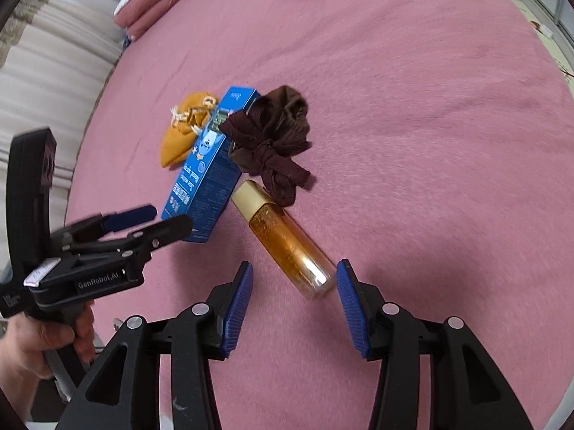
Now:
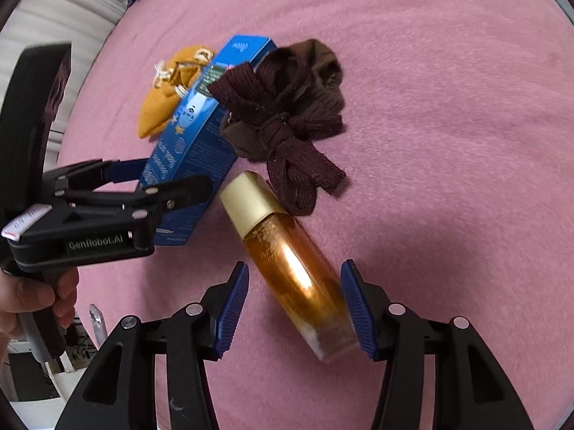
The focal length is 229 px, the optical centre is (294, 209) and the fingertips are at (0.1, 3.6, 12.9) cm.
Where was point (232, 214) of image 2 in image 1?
[240, 208]
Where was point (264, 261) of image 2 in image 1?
[263, 234]
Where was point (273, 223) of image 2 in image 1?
[267, 209]
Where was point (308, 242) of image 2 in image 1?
[294, 223]
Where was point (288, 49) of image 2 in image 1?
[267, 96]
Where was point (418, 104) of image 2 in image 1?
[359, 119]
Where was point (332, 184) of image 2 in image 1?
[301, 180]
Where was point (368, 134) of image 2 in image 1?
[325, 146]
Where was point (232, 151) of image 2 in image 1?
[237, 169]
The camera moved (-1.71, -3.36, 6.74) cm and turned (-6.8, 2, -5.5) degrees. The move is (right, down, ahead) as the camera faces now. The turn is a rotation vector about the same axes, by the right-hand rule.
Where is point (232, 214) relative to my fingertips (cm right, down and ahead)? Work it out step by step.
In image 1: (240, 208)
Lens distortion: small
Without the rotation = (240, 208) rotated by (6.8, -2, 5.5) degrees = (233, 175)
Shift in y = 175 - 214 = -39 px
Pixels from centre = 175 - 209 = -34 px
Depth = (focal length × move down - pixels from centre × move ahead) / shift = (229 × (-3.36) - (-34) × 6.74) / (-39) = (-769.44 - (-229.16)) / (-39) = -540.28 / (-39) = 13.9 cm
Right of the camera = (x - centre x) × depth / focal length = (232 - 294) × 13.9 / 229 = -3.8 cm
Down from the camera = (y - centre y) × depth / focal length = (214 - 209) × 13.9 / 229 = 0.3 cm
From the fingertips = (right, down, depth) - fingertips = (-3.8, 0.3, 13.9) - (0.1, 3.6, 12.9) = (-3.9, -3.3, 1.0) cm
Between the fingers? no
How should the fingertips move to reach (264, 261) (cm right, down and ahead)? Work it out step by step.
In image 1: (263, 234)
Lens distortion: small
Without the rotation = (263, 234) rotated by (6.8, -2, 5.5) degrees = (254, 203)
Shift in y = 203 - 261 = -58 px
Pixels from centre = 203 - 209 = -6 px
Depth = (focal length × move down - pixels from centre × move ahead) / shift = (229 × (-3.36) - (-6) × 6.74) / (-58) = (-769.44 - (-40.44)) / (-58) = -729 / (-58) = 12.6 cm
Right of the camera = (x - centre x) × depth / focal length = (264 - 294) × 12.6 / 229 = -1.7 cm
Down from the camera = (y - centre y) × depth / focal length = (261 - 209) × 12.6 / 229 = 2.9 cm
From the fingertips = (right, down, depth) - fingertips = (-1.7, 2.9, 12.6) - (0.1, 3.6, 12.9) = (-1.8, -0.7, -0.3) cm
Between the fingers? yes
